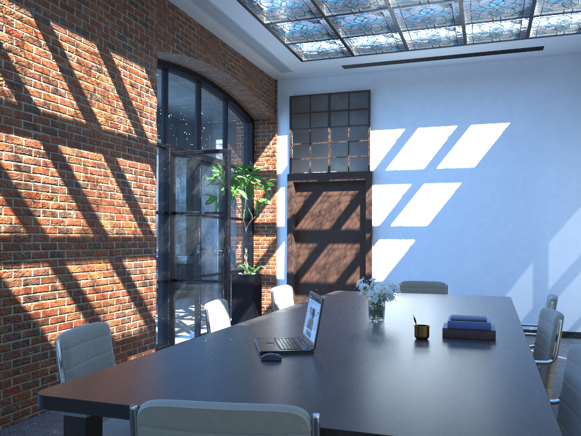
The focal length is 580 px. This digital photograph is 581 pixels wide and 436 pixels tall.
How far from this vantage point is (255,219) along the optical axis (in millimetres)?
9591

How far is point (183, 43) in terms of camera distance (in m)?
6.72

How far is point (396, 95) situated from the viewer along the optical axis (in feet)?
29.4

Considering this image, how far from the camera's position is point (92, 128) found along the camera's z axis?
16.8 feet

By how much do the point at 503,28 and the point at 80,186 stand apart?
5.46 metres

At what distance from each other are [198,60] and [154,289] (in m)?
2.91

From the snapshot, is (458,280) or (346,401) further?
(458,280)

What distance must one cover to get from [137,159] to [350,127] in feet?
14.0

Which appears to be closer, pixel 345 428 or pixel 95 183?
pixel 345 428

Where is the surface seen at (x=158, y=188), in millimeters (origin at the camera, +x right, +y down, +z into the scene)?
(-1601, -361, 7005)

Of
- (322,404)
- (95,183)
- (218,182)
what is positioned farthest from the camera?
(218,182)

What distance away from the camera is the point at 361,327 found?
3.73m

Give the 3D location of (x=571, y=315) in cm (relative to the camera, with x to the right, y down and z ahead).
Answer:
(395, 137, 803)

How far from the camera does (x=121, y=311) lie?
5.47 meters

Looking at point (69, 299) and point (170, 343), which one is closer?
point (69, 299)

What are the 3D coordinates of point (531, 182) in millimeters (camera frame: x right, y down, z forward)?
(3458, -501, 8277)

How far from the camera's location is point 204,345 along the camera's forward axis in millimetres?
3073

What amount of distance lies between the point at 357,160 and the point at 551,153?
280 centimetres

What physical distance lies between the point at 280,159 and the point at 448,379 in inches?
293

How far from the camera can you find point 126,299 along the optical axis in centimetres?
555

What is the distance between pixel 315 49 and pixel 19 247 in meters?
5.17

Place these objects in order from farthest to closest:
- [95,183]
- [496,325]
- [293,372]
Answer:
[95,183] → [496,325] → [293,372]

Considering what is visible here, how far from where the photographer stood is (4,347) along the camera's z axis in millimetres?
4147
